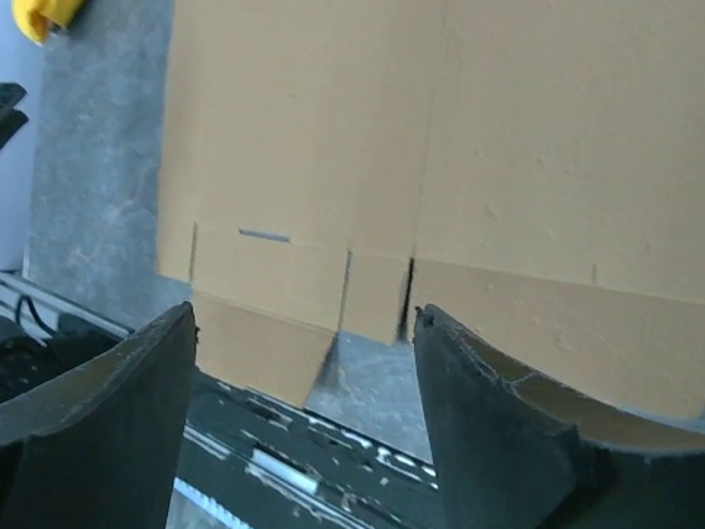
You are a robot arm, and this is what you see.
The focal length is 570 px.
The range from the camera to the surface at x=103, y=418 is 82 mm.
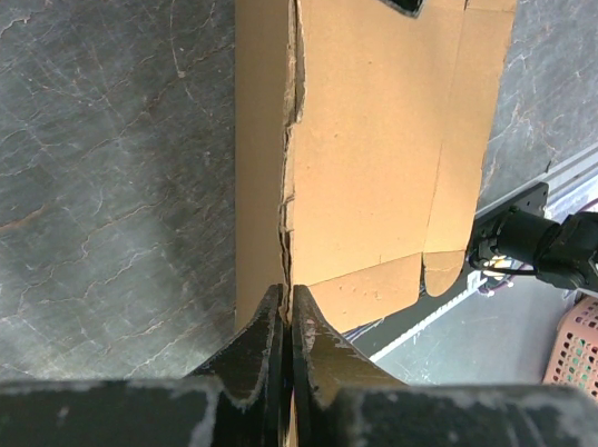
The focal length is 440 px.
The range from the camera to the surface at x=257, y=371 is 77 mm.
